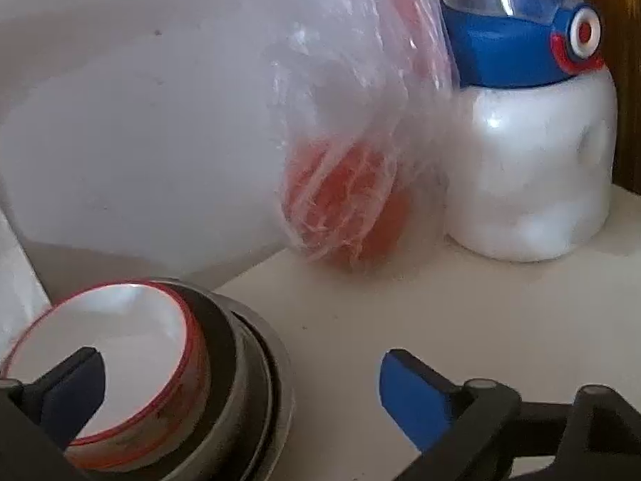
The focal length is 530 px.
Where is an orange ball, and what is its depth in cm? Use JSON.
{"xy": [344, 198], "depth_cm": 24.6}
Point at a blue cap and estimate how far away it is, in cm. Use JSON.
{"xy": [498, 48], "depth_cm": 20.1}
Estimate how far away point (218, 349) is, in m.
0.208
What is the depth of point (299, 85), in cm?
24.3
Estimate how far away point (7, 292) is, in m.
0.271
